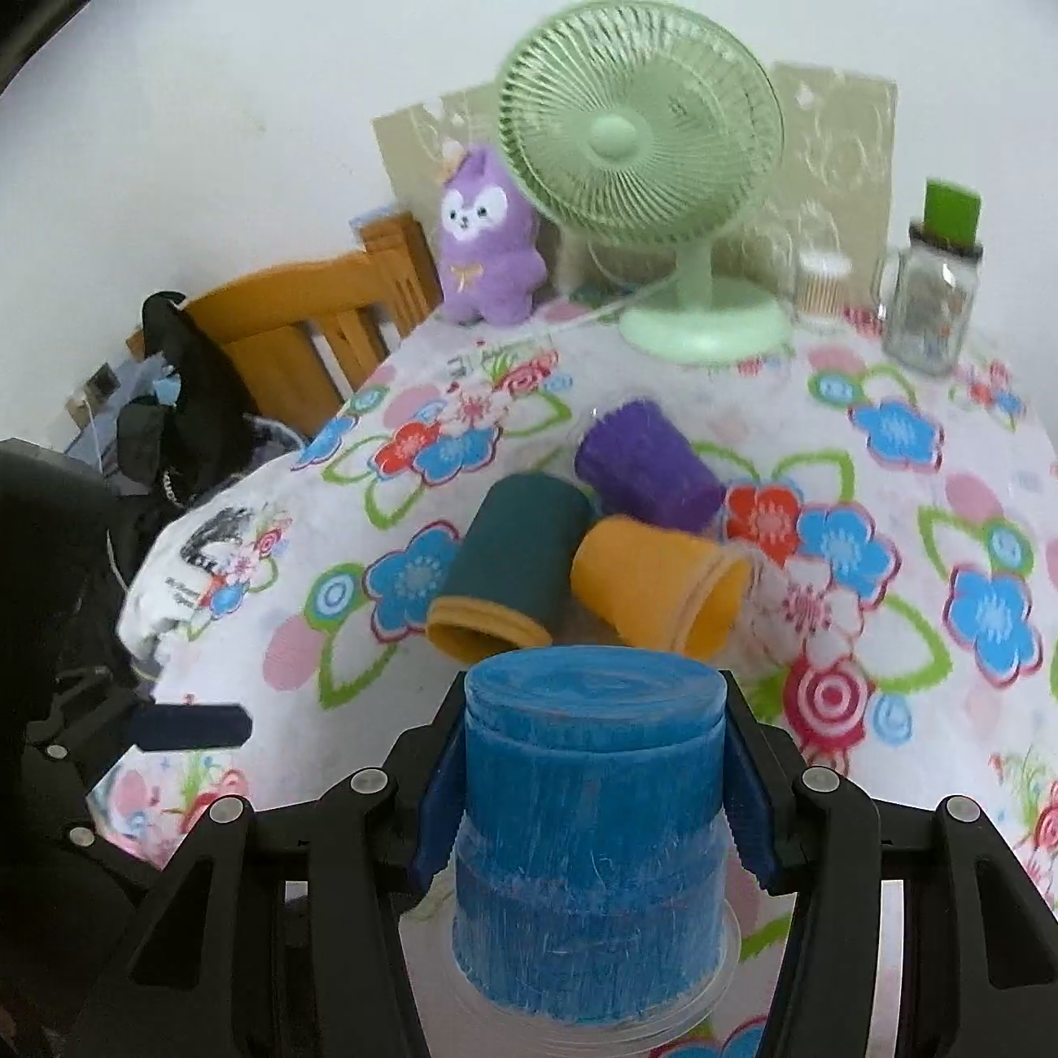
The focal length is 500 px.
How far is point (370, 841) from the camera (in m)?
0.063
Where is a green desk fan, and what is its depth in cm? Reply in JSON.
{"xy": [608, 163], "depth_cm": 26.5}
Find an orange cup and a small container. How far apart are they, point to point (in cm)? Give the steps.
Orange cup: pixel (667, 589), depth: about 21.2 cm
Small container: pixel (929, 303), depth: about 32.5 cm
Difference across the image: about 35.4 cm
Depth difference = 32.5 - 21.2 = 11.3 cm
Straight-line distance = sqrt(difference across the image^2 + depth difference^2) = sqrt(35.4^2 + 11.3^2) = 37.2 cm
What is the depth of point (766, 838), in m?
0.067
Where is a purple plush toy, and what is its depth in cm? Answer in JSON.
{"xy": [491, 266], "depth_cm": 46.7}
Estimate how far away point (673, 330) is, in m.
0.431
